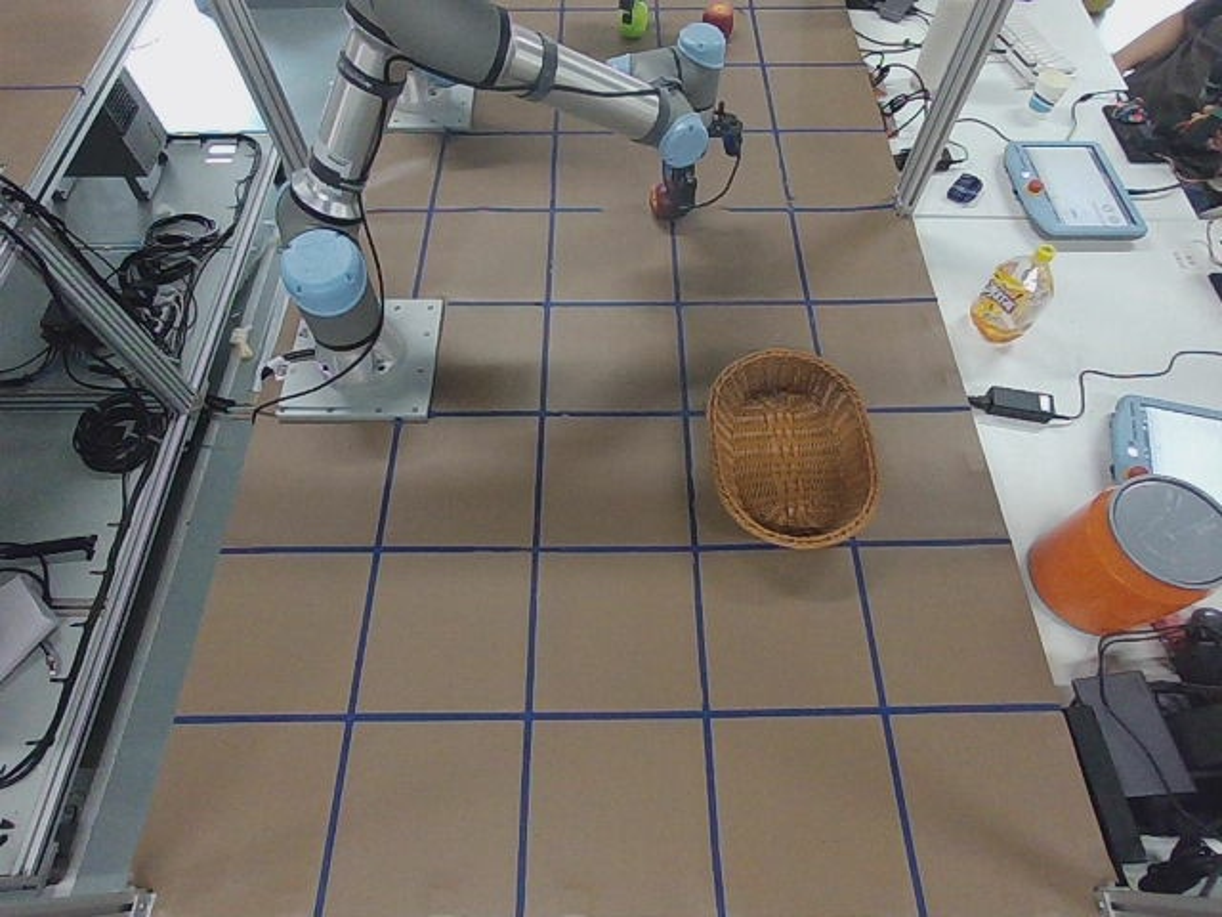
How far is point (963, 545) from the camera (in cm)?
105.7
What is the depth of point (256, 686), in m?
0.962
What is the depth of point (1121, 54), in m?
1.887
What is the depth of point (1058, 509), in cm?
116.8
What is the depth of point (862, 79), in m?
1.633
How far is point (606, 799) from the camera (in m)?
0.893
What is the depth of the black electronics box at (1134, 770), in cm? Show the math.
Opposite edges: (1081, 784), (1187, 756)
True size ≈ 13.2 cm
Size in the image = sqrt((1187 - 1081)^2 + (784 - 756)^2) = 110 px
Focal length ≈ 700 px
Depth = focal length * true size / size in the image = 700 * 13.2 / 110 = 84.0 cm
